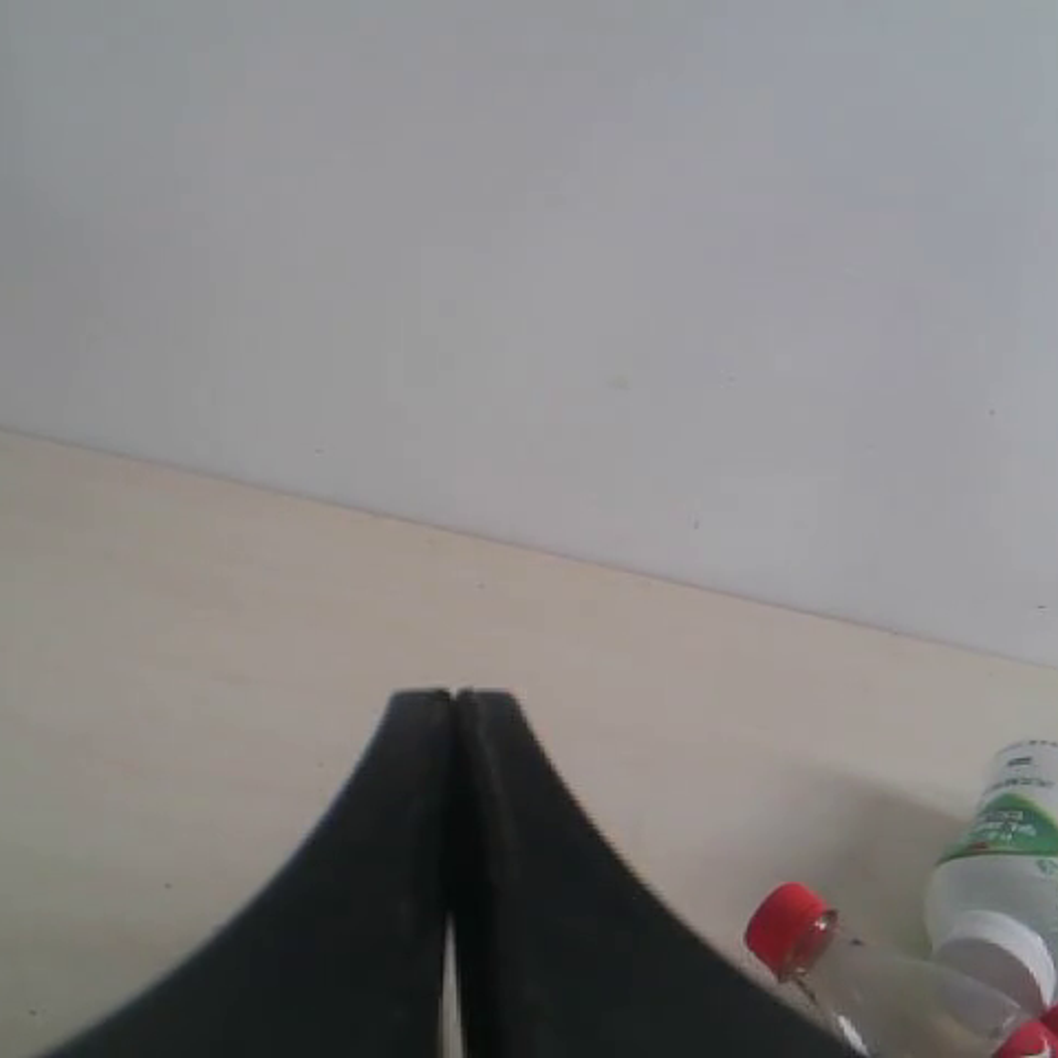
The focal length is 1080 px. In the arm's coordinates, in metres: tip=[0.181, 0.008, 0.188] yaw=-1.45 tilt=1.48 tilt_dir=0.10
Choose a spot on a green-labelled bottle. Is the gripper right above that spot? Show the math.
Green-labelled bottle: at (1017, 873)
Where the gripper would land: below the picture
Error right in the picture ≈ 0.264 m
Error up in the picture ≈ 0.219 m
Picture right, in the arm's axes = (cos(yaw), sin(yaw)) = (cos(-1.45), sin(-1.45)) = (0.121, -0.993)
Picture up, in the arm's axes = (-sin(yaw), cos(yaw)) = (0.993, 0.121)
Move = error right · picture right + error up · picture up = 0.264 · (0.121, -0.993) + 0.219 · (0.993, 0.121) = (0.249, -0.236) m
Goal = tip + move = (0.181, 0.008) + (0.249, -0.236) = (0.430, -0.228) m
Length of the move = √(0.249² + (-0.236)²) = 0.343 m
Lined up (within 0.02 m)? 0.343 ≥ 0.02, so no
